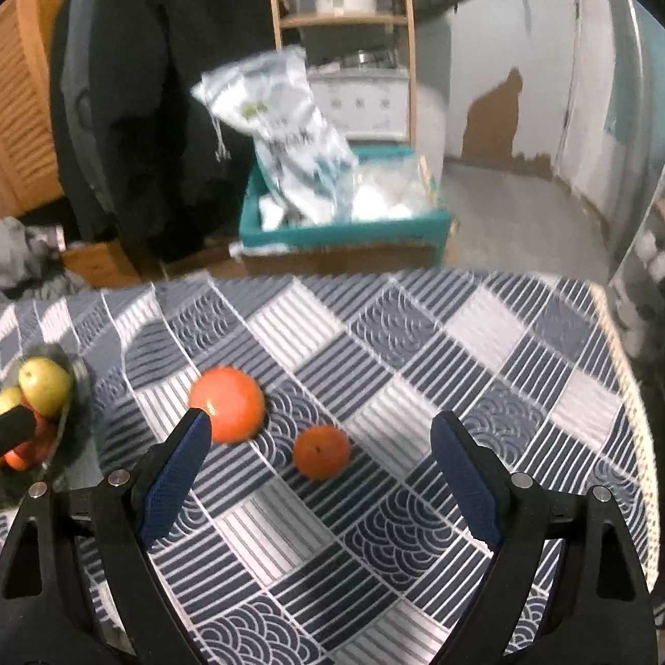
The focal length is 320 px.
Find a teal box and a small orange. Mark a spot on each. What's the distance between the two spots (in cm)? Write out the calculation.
Teal box: pixel (431, 229), depth ≈ 47.2 cm
Small orange: pixel (320, 448), depth ≈ 22.7 cm
Difference across the image ≈ 31.0 cm
Depth difference = 47.2 - 22.7 = 24.5 cm
Distance = √(difference across the image² + depth difference²) = √(31.0² + 24.5²) = 39.5 cm
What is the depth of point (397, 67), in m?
0.559
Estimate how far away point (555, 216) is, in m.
1.048
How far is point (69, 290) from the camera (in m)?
0.805
